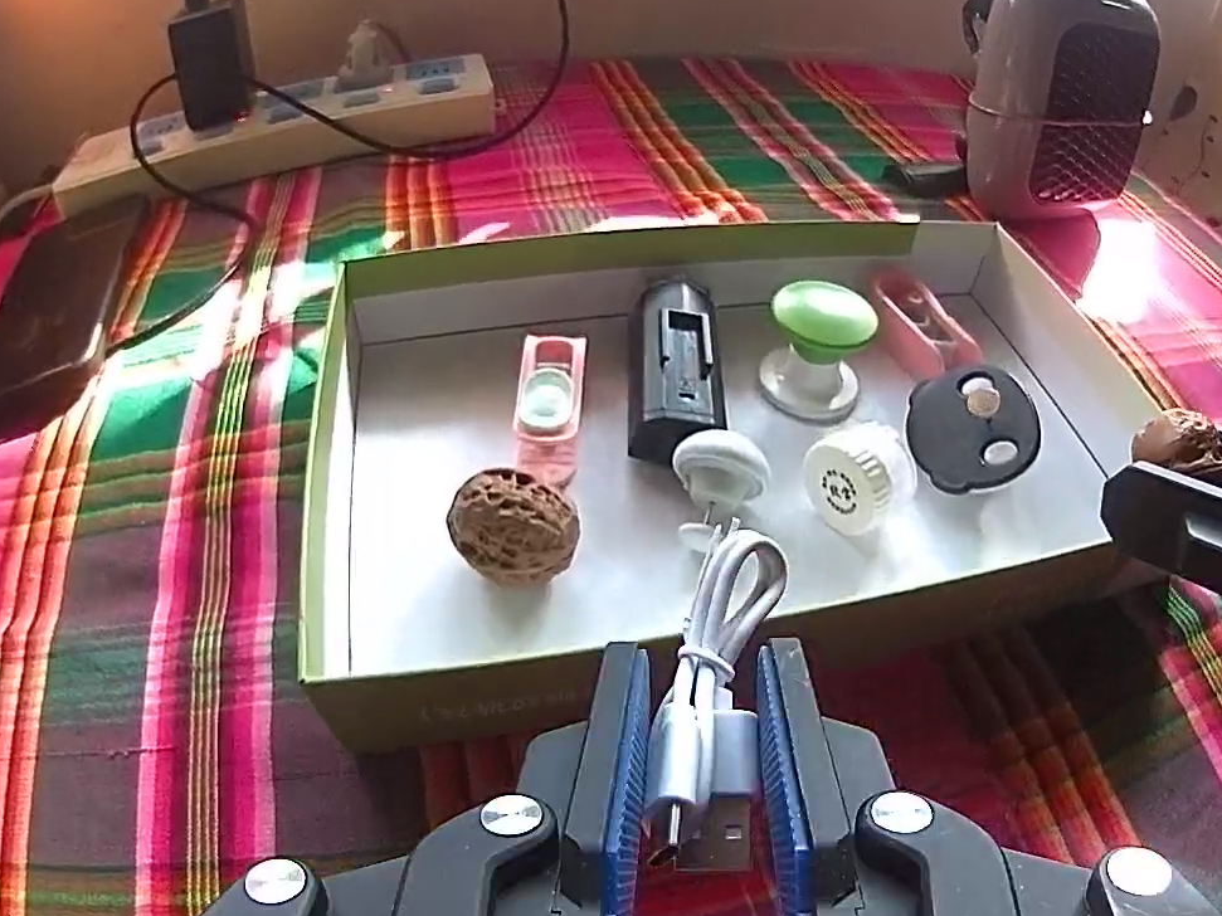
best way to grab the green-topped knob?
By its narrow stem, gently

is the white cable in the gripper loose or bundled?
Bundled and tied

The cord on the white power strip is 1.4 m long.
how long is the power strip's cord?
The power strip's cord is 1.4 m long.

Tell me how wide the black holder at (677, 386) is. Reply in plain English.
The black holder at (677, 386) is approximately 2.5cm in width.

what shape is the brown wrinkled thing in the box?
Roughly round

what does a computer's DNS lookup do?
It turns a domain name into an IP address.

